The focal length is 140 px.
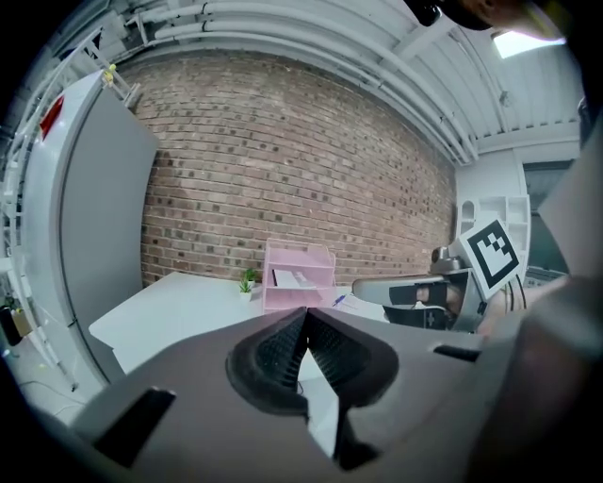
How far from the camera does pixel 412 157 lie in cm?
113.2

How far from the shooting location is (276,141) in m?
0.758

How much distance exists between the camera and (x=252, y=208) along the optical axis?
30.03 inches

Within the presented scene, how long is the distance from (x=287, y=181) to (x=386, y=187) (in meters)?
0.819

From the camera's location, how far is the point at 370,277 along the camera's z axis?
107.0cm

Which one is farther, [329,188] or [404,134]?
[404,134]

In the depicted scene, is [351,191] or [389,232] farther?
[389,232]

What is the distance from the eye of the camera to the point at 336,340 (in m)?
0.072

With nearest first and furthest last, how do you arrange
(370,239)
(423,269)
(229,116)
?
(229,116), (370,239), (423,269)

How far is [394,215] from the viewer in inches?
42.91

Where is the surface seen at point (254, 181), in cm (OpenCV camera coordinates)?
(-27.5, -32.4, 75.1)

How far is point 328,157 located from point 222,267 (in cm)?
95.6

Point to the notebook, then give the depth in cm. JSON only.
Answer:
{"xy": [295, 278], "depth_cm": 53.6}

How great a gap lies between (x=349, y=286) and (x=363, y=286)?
0.956m

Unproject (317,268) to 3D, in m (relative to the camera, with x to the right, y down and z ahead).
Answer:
(0.060, 0.122, 0.573)

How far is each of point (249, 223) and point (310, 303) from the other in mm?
536

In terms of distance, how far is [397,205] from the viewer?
1.093m

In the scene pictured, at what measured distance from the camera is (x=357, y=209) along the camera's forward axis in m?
0.967
